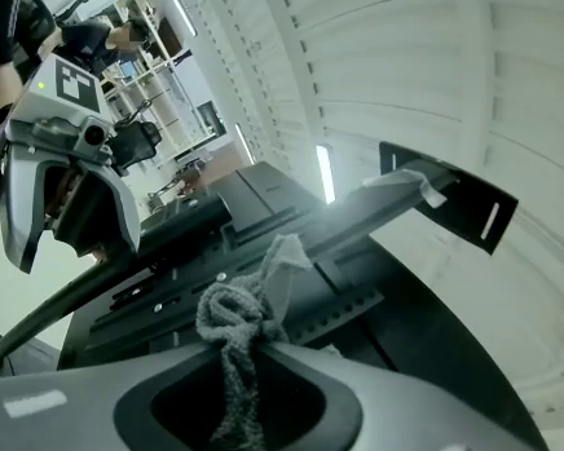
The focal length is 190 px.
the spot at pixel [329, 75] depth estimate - 1.71 m
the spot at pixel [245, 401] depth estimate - 0.08 m
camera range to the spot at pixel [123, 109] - 3.27 m
